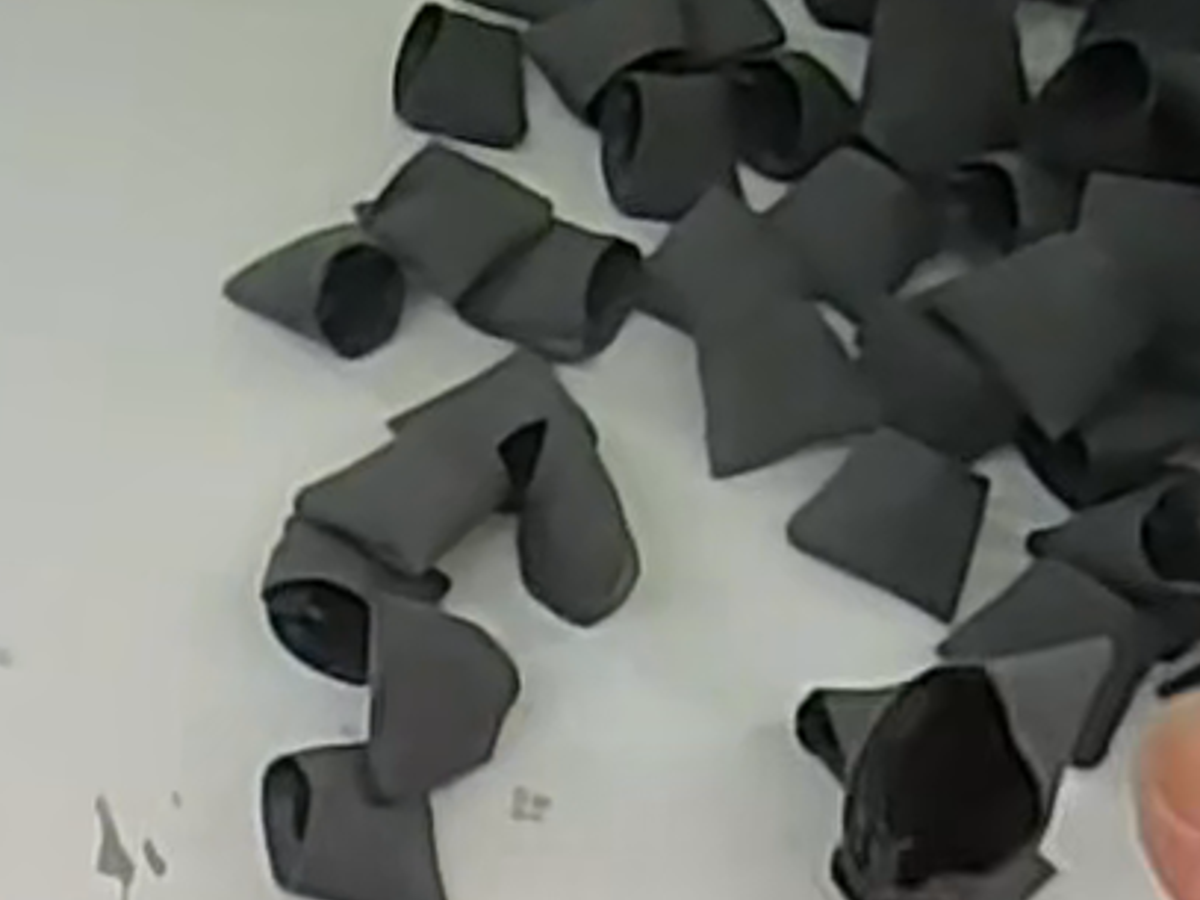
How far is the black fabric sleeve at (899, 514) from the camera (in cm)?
50.0
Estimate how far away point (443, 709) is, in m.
0.449
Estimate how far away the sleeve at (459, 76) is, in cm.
57.1
